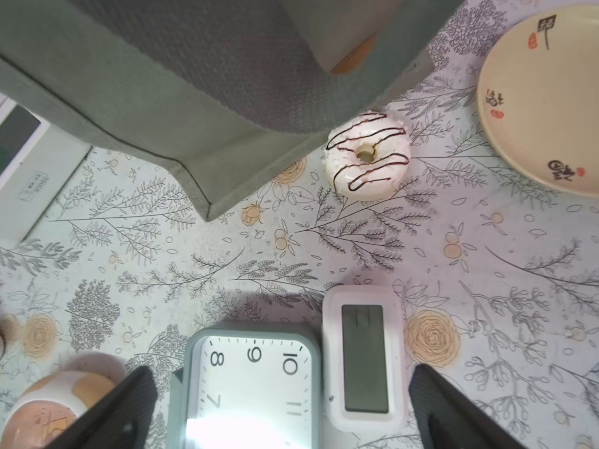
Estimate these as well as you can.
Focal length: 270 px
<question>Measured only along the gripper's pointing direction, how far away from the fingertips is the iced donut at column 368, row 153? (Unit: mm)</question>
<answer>150</answer>
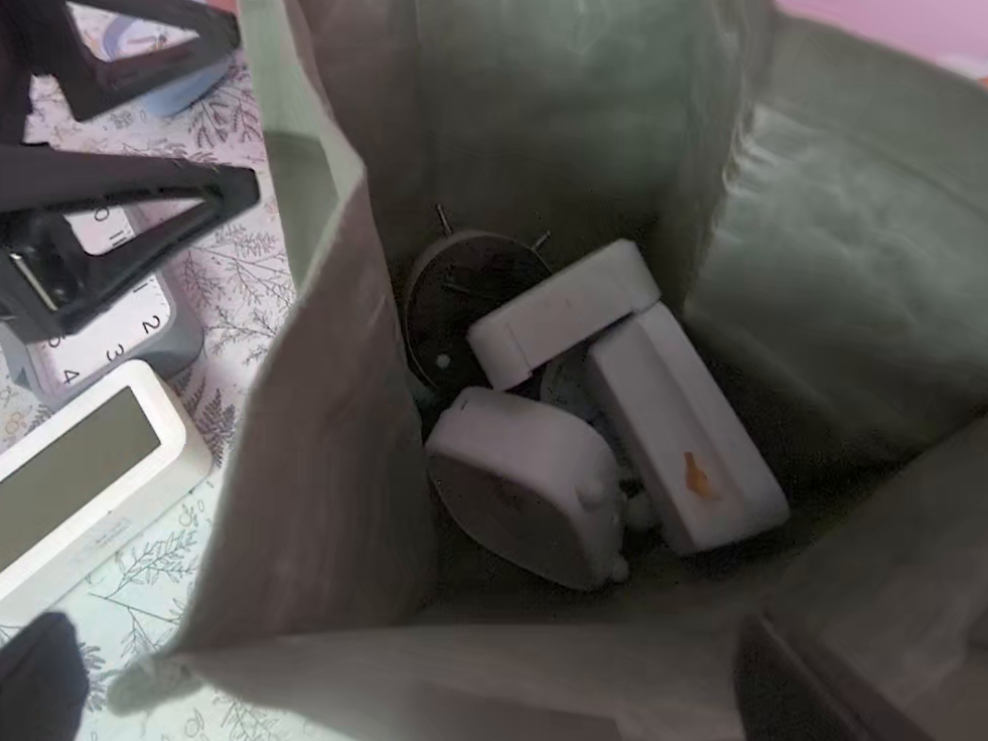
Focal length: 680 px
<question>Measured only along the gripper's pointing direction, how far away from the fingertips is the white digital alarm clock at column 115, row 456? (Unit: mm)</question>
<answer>231</answer>
